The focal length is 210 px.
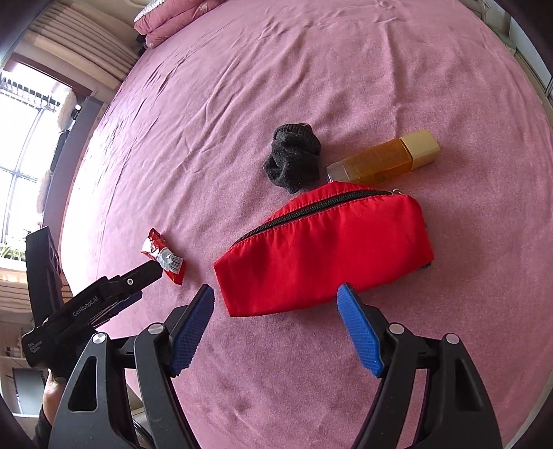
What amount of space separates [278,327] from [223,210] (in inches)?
6.17

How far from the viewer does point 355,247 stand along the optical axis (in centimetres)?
15.2

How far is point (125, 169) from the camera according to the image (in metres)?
0.443

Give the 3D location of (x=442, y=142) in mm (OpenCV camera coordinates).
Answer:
(184, -99, 164)

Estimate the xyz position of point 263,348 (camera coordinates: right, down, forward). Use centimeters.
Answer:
(-1.3, 12.8, 20.8)

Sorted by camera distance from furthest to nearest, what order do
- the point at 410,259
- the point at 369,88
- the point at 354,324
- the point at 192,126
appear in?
the point at 192,126
the point at 369,88
the point at 410,259
the point at 354,324

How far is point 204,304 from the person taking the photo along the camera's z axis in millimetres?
105

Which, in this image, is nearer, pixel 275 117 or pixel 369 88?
pixel 369 88

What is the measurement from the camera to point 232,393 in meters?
0.216

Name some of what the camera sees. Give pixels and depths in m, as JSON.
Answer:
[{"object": "red zip pouch", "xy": [325, 249], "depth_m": 0.162}, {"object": "balled dark sock", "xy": [292, 157], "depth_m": 0.189}, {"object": "wrapper", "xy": [162, 255], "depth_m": 0.268}, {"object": "amber bottle", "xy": [384, 157], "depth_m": 0.169}]

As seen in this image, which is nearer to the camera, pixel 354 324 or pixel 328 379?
pixel 354 324

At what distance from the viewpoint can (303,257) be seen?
16.7 centimetres

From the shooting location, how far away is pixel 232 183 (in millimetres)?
268

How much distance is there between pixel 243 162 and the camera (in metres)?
0.269

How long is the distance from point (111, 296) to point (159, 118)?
48.0 centimetres

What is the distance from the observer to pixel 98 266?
43.7cm

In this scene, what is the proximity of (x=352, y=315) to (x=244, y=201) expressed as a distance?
0.626ft

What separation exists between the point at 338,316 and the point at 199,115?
394 mm
